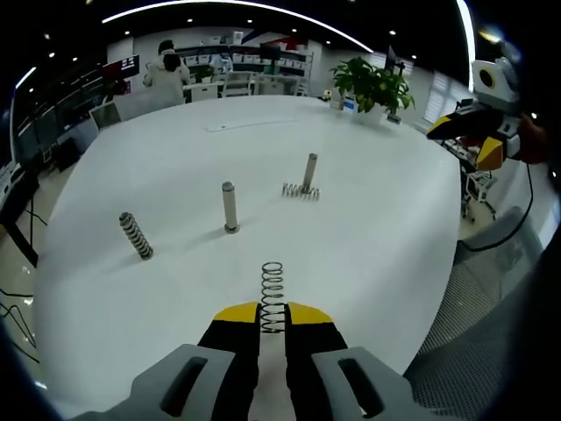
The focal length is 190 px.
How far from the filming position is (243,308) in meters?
0.092

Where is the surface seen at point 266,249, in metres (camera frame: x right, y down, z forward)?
(-0.010, 0.031, 0.188)

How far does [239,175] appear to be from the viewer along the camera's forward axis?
28.0cm

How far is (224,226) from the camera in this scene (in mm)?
199

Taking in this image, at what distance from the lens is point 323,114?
708mm

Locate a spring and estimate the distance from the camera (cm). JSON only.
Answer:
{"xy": [272, 284], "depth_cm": 16.1}

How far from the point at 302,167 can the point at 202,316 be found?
27.4cm

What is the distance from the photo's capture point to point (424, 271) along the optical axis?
178 millimetres

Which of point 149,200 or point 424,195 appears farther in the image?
point 424,195

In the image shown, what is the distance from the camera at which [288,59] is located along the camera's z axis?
448.1 centimetres

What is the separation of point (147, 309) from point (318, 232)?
0.650 ft

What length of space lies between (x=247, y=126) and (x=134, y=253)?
1.413ft

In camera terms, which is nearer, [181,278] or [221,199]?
[181,278]

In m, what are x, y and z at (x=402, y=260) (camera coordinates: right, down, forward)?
(0.160, 0.052, 0.190)

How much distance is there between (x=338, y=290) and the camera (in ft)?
0.526

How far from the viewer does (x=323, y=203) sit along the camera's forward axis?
251mm

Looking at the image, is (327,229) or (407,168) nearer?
(327,229)

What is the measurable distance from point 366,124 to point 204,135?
0.727m
